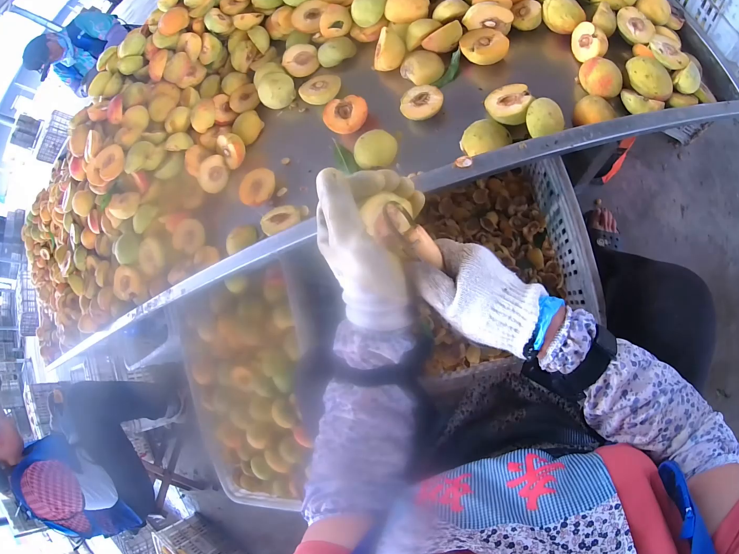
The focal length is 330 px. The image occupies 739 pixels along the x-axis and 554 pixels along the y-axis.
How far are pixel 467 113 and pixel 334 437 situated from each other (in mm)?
397

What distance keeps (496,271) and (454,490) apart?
180mm

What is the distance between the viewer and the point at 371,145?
0.355 metres

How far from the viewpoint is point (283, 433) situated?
560mm

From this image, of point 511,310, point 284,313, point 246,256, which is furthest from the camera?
point 284,313

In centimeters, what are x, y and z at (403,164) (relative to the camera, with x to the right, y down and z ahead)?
(3.8, -13.1, 36.2)

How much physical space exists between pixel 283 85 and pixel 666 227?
80.9 centimetres

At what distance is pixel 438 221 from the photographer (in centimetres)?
63.6

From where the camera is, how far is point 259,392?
1.885ft

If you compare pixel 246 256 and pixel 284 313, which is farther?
pixel 284 313

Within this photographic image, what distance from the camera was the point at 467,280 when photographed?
245 millimetres

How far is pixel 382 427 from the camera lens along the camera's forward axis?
269 millimetres

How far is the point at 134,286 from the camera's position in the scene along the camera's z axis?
448mm

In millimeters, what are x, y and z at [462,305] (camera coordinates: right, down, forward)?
(71, 22, 241)

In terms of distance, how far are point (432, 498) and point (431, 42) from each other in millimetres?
480

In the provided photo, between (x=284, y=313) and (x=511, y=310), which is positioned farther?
(x=284, y=313)

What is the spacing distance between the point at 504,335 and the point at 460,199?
1.507 ft

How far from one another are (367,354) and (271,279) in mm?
363

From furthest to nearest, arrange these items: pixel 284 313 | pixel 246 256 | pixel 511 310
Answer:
pixel 284 313, pixel 246 256, pixel 511 310

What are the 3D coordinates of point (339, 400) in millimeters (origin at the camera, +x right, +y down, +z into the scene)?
(-28, 108, 270)

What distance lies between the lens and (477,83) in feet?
1.161

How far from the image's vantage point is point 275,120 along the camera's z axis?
1.437ft
